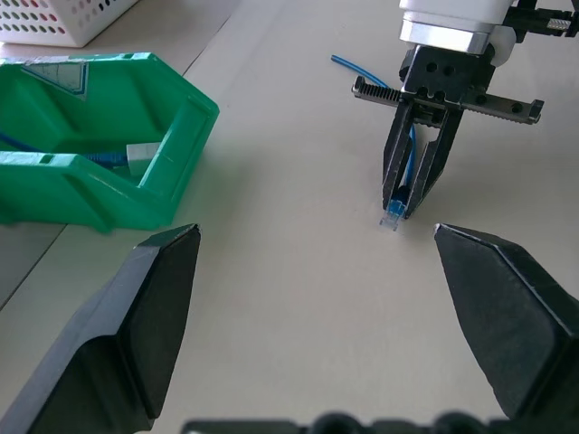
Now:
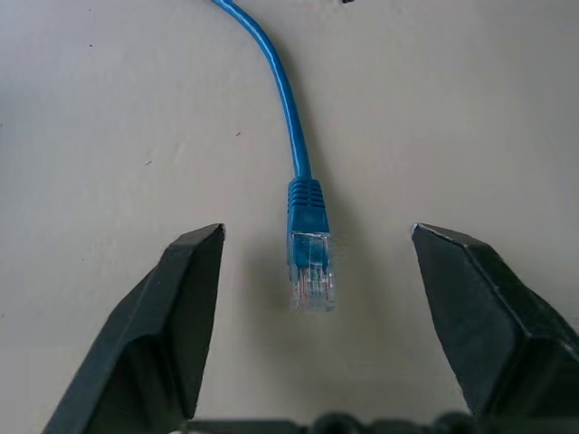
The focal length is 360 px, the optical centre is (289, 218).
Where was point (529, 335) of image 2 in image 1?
on the gripper
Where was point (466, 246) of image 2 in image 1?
on the gripper
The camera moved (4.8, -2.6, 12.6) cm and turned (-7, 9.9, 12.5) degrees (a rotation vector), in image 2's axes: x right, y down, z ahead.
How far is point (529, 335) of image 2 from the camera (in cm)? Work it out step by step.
Same point in image 1: it moves with the camera, so can't triangulate
Depth by eye ≈ 6.0 cm
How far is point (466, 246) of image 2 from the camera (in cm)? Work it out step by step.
Same point in image 1: it moves with the camera, so can't triangulate
Depth by eye ≈ 7.8 cm
